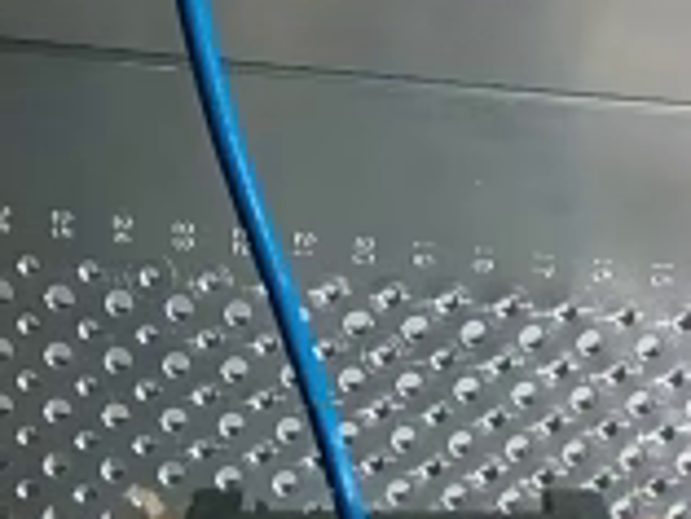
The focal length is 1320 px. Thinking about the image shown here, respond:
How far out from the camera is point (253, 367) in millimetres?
449

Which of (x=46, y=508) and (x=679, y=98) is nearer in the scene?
(x=679, y=98)

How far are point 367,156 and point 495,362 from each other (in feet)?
0.272

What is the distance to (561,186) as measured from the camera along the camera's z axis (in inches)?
17.10

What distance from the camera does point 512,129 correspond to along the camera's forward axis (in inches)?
16.96

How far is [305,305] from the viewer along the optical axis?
44.5cm

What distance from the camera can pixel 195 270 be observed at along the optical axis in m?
0.442

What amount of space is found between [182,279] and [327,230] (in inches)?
2.01

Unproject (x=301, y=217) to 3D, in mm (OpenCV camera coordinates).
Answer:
(-14, -14, 438)

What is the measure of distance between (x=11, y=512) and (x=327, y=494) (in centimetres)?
11.2

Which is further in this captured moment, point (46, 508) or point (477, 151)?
point (46, 508)

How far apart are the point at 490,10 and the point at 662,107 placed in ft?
0.207

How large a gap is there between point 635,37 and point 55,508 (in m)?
0.251

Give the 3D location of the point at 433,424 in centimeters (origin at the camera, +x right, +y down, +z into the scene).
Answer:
(3.0, 5.7, 45.3)

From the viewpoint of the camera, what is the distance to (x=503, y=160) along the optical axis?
1.420 ft

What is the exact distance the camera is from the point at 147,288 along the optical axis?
44.4 cm

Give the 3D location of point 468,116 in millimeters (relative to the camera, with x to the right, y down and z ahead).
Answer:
(39, -45, 430)

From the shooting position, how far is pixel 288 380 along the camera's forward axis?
451 mm

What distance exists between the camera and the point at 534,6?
42.3 cm

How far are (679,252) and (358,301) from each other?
108 millimetres
